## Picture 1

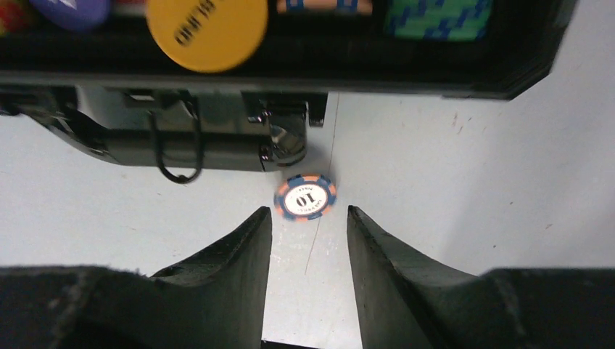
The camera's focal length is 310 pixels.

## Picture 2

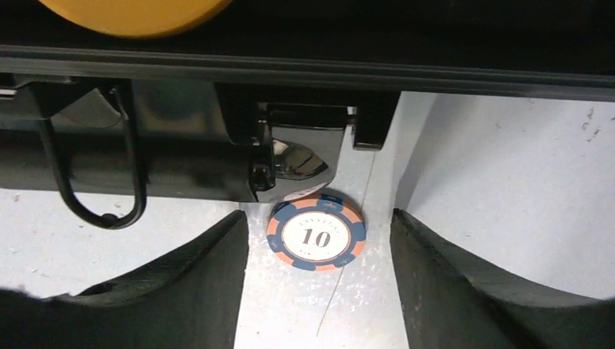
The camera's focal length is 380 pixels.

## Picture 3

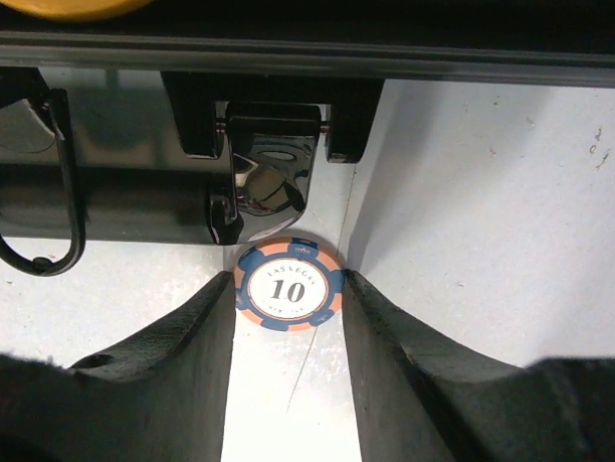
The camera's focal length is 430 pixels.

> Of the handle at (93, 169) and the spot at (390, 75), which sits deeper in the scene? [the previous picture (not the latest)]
the handle at (93, 169)
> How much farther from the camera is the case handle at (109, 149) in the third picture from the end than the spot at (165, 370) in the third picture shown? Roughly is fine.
11 centimetres
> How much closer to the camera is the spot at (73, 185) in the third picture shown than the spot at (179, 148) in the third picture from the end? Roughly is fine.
7 centimetres
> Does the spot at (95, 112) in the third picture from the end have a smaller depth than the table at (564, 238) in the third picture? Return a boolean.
false
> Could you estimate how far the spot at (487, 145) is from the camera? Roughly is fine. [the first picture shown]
approx. 18 centimetres
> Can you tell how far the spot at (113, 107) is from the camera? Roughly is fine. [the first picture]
approx. 19 centimetres
